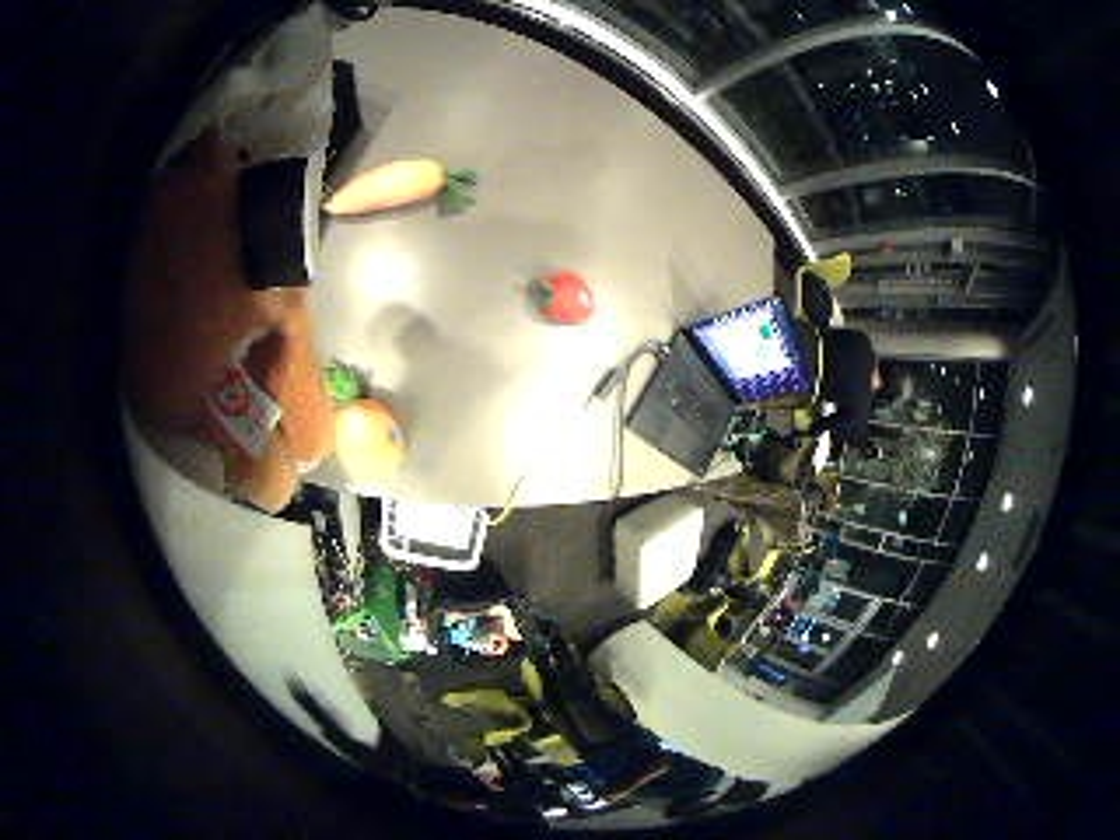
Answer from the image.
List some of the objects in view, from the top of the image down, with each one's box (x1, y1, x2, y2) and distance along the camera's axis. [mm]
1. orange carrot: [322, 158, 476, 217], 267 mm
2. yellow chair: [766, 252, 854, 430], 1599 mm
3. red tomato: [532, 270, 595, 326], 370 mm
4. laptop: [626, 298, 812, 476], 623 mm
5. white box: [612, 497, 704, 609], 1111 mm
6. laptop: [378, 497, 490, 570], 790 mm

